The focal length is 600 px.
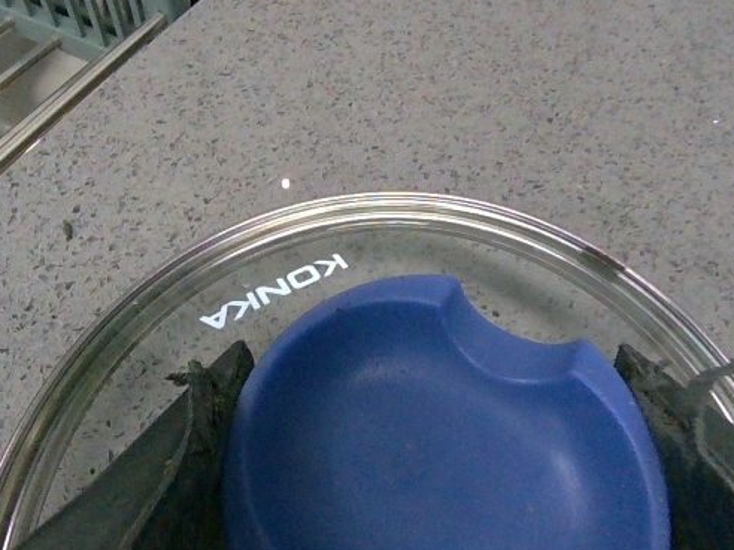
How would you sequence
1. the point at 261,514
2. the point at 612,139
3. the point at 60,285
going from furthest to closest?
1. the point at 612,139
2. the point at 60,285
3. the point at 261,514

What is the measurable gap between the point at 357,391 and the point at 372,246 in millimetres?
103

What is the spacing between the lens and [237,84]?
24.0 cm

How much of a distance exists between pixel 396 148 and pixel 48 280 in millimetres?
128

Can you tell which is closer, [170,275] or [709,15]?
[170,275]

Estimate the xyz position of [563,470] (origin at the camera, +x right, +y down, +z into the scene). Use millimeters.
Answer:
(28, 27, 84)

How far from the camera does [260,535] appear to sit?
7.5 centimetres

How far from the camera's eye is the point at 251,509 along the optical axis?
0.249ft

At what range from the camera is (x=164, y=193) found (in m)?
0.206

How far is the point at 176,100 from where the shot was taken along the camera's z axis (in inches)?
9.13

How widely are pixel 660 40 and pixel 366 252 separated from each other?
20.3cm

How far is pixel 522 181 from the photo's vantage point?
0.224 m

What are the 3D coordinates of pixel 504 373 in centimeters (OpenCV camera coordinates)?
(2.1, 1.5, 8.9)

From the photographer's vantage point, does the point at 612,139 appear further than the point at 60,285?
Yes

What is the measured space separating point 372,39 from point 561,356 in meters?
0.213

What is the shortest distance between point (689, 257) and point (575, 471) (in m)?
0.157

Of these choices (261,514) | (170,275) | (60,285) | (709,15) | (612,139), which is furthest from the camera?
(709,15)

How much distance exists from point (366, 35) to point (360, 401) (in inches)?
8.54

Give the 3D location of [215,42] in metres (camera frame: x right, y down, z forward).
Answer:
(-0.065, -0.100, 0.254)

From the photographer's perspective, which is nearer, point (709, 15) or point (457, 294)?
point (457, 294)

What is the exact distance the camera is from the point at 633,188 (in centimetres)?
22.6

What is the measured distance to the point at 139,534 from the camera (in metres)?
0.062

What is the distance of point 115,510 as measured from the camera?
6.5 cm
